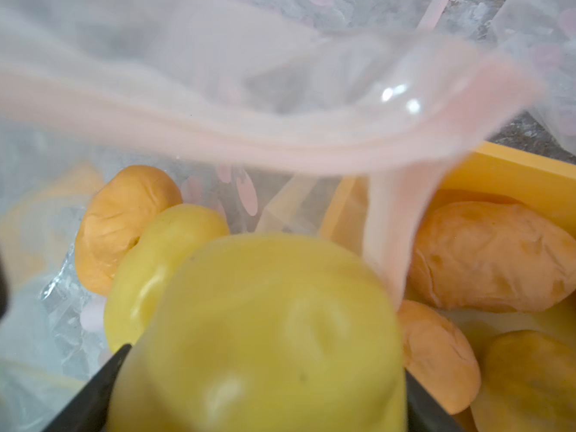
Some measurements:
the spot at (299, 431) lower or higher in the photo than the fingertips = lower
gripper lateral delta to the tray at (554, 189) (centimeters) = right 16.7
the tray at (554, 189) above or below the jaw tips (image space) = above
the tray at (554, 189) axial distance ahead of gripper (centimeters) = 8.4
